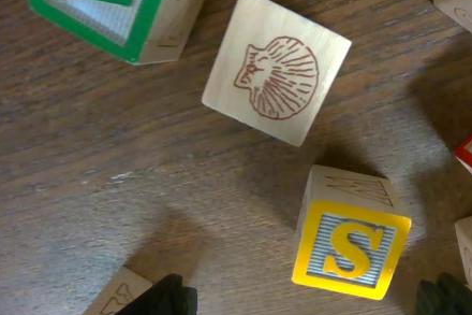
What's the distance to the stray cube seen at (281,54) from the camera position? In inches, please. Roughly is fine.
about 3 in
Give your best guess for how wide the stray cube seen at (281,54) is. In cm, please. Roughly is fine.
about 3 cm
